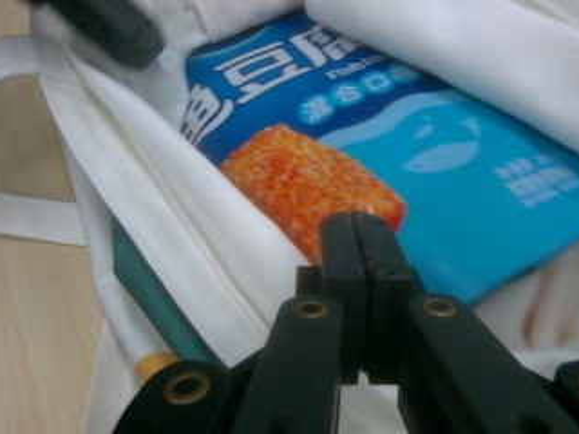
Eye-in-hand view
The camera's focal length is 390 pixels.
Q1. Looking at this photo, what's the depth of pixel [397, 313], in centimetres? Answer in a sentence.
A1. Along the camera's viewing axis, pixel [397, 313] is 7.4 cm out.

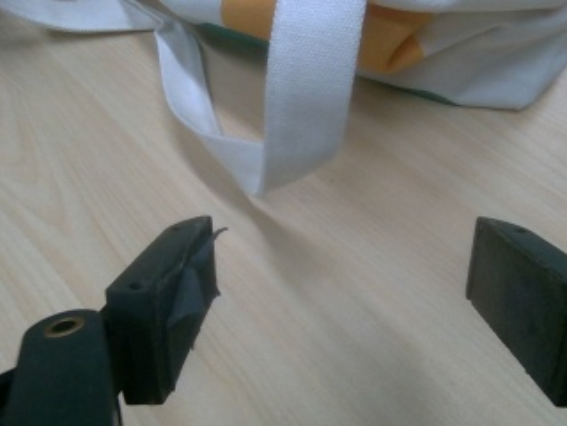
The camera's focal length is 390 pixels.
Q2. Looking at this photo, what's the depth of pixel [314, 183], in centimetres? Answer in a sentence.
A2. Along the camera's viewing axis, pixel [314, 183] is 16.9 cm out.

